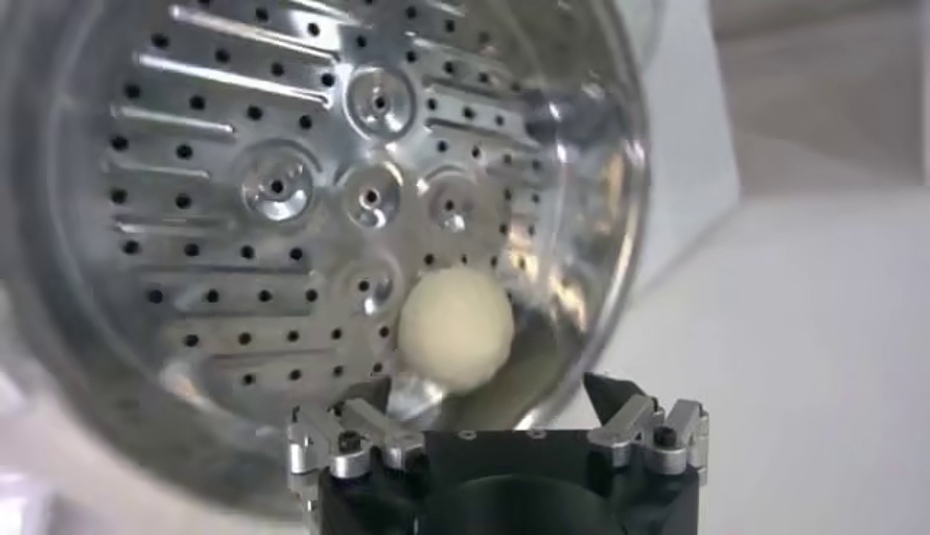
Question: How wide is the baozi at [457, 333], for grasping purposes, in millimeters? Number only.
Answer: 72

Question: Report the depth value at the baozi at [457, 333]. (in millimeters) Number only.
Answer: 284

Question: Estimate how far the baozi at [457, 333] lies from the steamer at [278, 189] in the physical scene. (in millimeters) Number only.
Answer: 126

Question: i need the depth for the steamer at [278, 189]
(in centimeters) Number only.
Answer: 25

